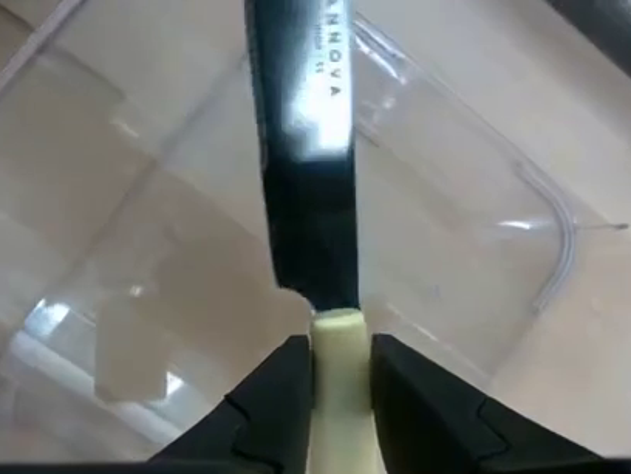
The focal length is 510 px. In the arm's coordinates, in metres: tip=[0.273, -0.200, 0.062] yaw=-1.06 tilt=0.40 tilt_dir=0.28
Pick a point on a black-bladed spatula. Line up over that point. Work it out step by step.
Black-bladed spatula: at (310, 186)
Going straight down, the gripper lands at: (355, 365)
Gap right in the picture ≈ -0.011 m
Gap up in the picture ≈ 0.038 m
Picture right, in the arm's axes = (cos(yaw), sin(yaw)) = (cos(-1.06), sin(-1.06)) = (0.489, -0.872)
Picture up, in the arm's axes = (-sin(yaw), cos(yaw)) = (0.872, 0.489)
Move = gap right × picture right + gap up × picture up = -0.011 × (0.489, -0.872) + 0.038 × (0.872, 0.489) = (0.028, 0.028) m
Goal = tip + move = (0.273, -0.200) + (0.028, 0.028) = (0.301, -0.172) m
Distance to move = √(0.028² + 0.028²) = 0.040 m
Lined up to begin with (within 0.02 m)? 0.040 ≥ 0.02, so no
